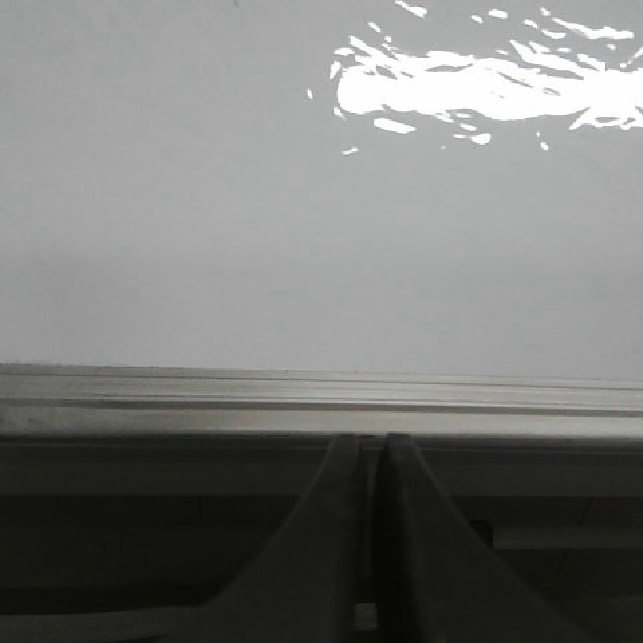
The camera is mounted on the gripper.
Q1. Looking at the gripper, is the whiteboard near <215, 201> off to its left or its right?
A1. left

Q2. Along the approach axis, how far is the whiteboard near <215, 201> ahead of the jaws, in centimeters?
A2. 9.1 cm

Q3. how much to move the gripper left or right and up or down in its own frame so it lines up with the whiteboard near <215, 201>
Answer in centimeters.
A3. left: 4.4 cm, up: 3.0 cm

